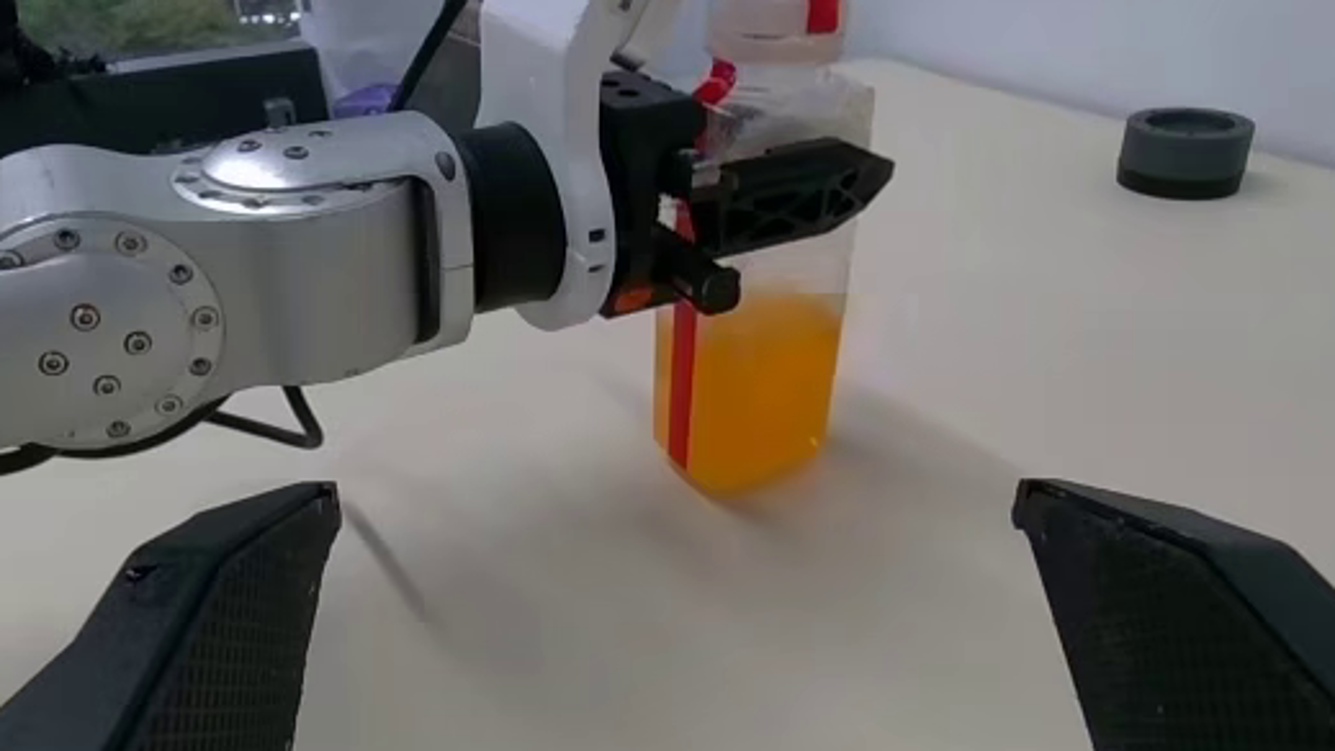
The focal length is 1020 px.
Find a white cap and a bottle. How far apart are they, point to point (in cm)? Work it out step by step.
White cap: at (770, 16), depth ~ 27.2 cm
Bottle: at (747, 376), depth ~ 32.4 cm
Offset in the image plane ~ 9.5 cm
Depth offset = 32.4 - 27.2 = 5.2 cm
Distance = sqrt(offset in the image plane**2 + depth offset**2) = sqrt(9.5**2 + 5.2**2) = 10.8 cm
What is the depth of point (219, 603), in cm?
7.3
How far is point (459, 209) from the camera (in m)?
0.240
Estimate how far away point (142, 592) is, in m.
0.073
